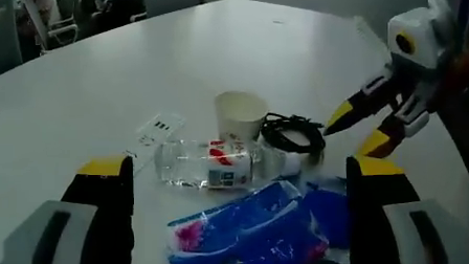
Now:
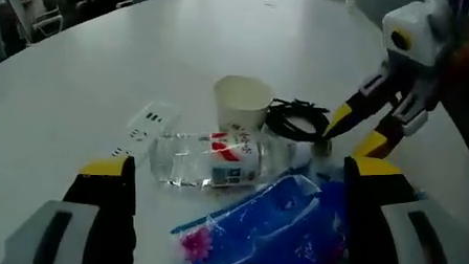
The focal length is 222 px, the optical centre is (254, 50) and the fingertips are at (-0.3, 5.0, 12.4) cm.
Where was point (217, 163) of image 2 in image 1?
[213, 167]
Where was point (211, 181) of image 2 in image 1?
[208, 183]
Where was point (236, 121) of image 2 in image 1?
[232, 131]
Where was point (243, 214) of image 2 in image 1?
[233, 212]
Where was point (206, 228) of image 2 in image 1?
[199, 223]
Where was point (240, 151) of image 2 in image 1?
[234, 157]
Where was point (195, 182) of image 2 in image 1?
[193, 183]
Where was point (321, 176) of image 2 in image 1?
[310, 185]
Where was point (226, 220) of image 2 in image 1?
[217, 216]
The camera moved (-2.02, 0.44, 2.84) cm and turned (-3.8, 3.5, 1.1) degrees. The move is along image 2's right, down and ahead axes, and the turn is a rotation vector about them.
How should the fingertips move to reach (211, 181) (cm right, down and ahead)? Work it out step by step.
Match in image 1: (208, 183)
Lens distortion: too large to triangulate
Estimated depth ≈ 20.8 cm
Right of the camera ≈ -4.6 cm
Down from the camera ≈ 14.2 cm
Offset = (right, down, depth) − fingertips = (-4.6, 14.2, 20.8) − (-0.3, 5.0, 12.4) = (-4.3, 9.2, 8.4) cm
Is that point where the fingertips would close? no
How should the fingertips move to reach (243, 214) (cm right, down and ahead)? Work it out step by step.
Match in image 1: (233, 212)
Lens distortion: too large to triangulate
Estimated depth ≈ 17.5 cm
Right of the camera ≈ -1.1 cm
Down from the camera ≈ 16.1 cm
Offset = (right, down, depth) − fingertips = (-1.1, 16.1, 17.5) − (-0.3, 5.0, 12.4) = (-0.8, 11.1, 5.1) cm
Is that point where the fingertips would close? no
